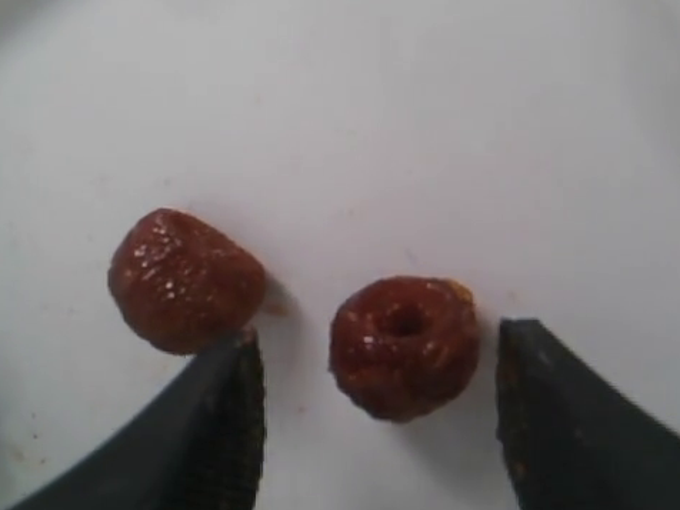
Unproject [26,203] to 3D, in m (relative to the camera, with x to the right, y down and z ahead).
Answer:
(-0.070, -0.012, 0.161)

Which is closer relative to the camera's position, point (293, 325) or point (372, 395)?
point (372, 395)

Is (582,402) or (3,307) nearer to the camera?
(582,402)

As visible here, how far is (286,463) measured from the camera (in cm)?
15.7

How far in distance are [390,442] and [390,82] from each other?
73mm

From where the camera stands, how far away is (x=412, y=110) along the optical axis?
131mm

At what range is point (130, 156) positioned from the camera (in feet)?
0.49

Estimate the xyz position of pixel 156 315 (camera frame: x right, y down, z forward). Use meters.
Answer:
(-0.034, 0.011, 0.134)

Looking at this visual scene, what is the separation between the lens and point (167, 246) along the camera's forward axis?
136mm

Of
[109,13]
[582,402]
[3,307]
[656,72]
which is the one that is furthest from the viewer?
[3,307]

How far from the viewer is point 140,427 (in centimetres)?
8.9

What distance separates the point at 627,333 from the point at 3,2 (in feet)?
0.47

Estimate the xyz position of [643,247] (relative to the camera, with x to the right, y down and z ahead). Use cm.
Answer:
(5.4, -0.1, 12.5)

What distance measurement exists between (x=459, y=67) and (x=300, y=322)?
0.06 metres

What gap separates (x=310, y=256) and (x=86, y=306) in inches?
2.19

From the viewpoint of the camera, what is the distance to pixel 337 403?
15.0 centimetres

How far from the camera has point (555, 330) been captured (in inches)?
5.24

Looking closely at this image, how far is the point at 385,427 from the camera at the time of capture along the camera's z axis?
0.15 metres

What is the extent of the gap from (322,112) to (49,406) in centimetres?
9.8

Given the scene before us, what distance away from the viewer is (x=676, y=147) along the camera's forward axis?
11.9 centimetres

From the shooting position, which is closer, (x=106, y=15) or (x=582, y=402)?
(x=582, y=402)

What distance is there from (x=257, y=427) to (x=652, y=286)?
0.07 m

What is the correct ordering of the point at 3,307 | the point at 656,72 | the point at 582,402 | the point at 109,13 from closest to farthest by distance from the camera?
the point at 582,402
the point at 656,72
the point at 109,13
the point at 3,307
